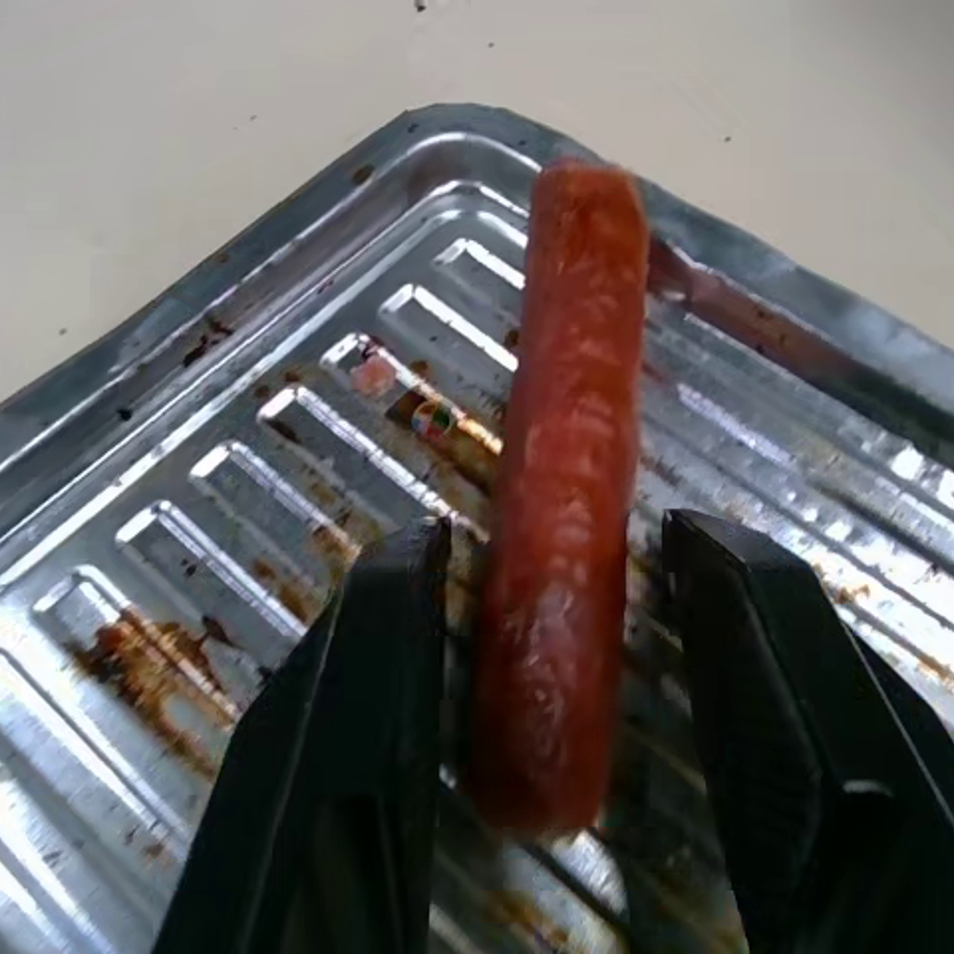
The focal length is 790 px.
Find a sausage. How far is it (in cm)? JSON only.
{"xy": [565, 577], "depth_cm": 8.7}
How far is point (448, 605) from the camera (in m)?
0.098
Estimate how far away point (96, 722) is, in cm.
9.6
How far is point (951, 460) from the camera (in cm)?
11.5
